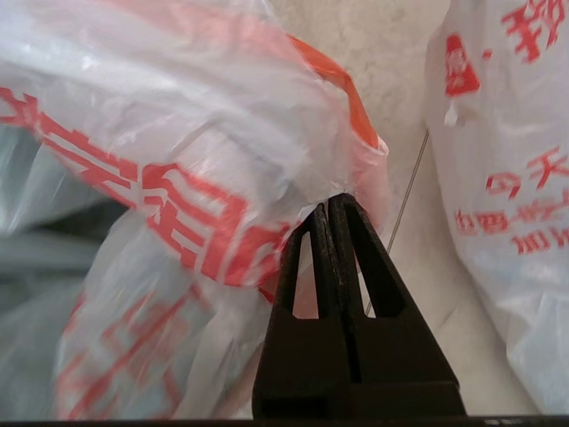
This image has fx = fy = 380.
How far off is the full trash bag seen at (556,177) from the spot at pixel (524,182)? Around 1.7 cm.
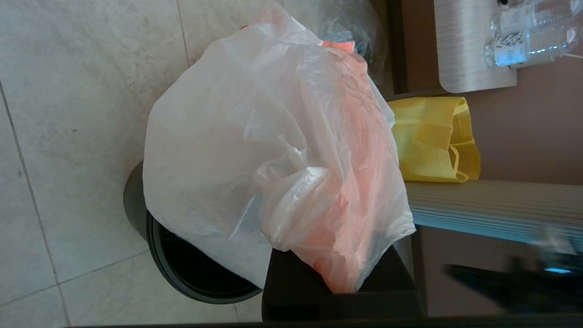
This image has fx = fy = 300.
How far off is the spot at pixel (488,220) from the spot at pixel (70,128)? Around 88.5 cm.
